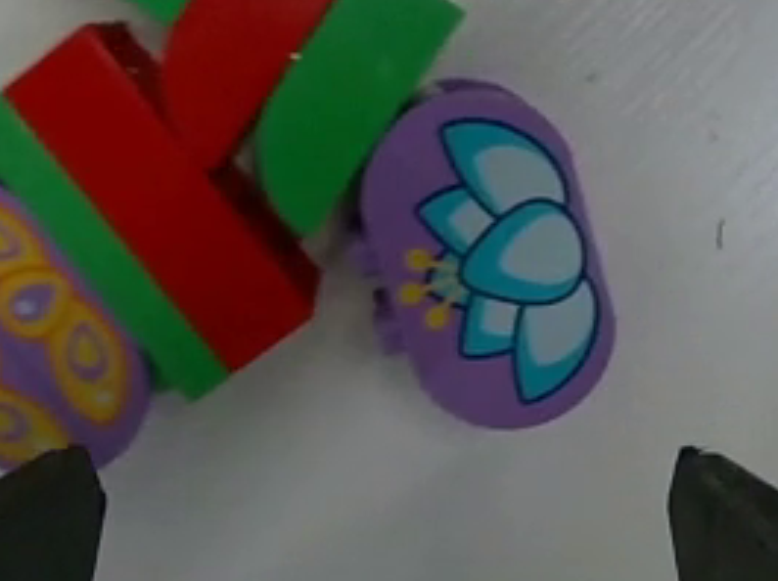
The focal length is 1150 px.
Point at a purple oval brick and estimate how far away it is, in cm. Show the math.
Location: (474, 221)
Edges: (437, 86), (531, 422)
Size in the image = √((531 − 437)² + (422 − 86)²) = 349 px
Actual size ≈ 6.4 cm
Depth = focal length × actual size / size in the image = 1150 × 6.4 / 349 = 21.1 cm
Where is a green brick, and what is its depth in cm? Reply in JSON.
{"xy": [4, 148], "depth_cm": 19.5}
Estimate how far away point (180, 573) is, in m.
0.253
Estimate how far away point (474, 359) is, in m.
0.210
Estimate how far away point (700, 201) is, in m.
0.234
